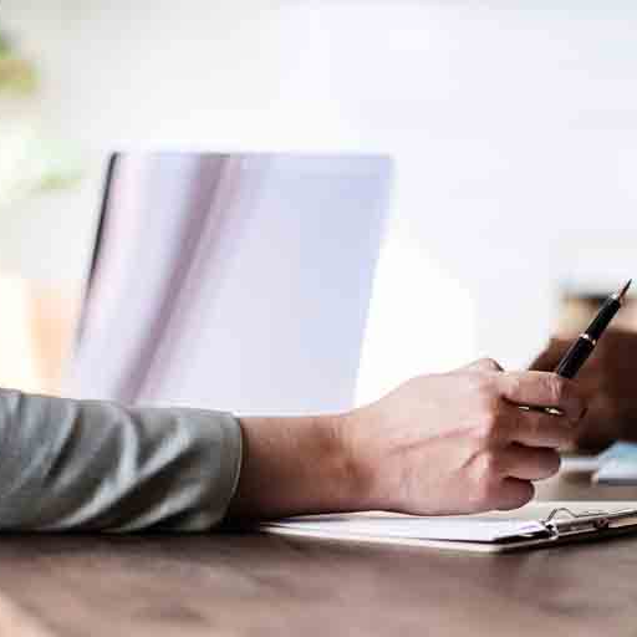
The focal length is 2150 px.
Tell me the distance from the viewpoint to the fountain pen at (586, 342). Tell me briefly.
That's 1047mm.
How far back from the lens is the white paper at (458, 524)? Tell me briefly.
Roughly 1019mm.
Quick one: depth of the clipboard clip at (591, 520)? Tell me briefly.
Approximately 1030mm.
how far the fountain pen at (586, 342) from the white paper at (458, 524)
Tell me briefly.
Around 111mm.
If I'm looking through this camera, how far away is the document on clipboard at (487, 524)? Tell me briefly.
1018mm or so.
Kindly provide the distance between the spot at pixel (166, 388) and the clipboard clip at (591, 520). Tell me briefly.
315mm or so.
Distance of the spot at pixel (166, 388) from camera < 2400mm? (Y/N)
Y
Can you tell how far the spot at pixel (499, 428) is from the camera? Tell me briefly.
Estimated at 1004mm.
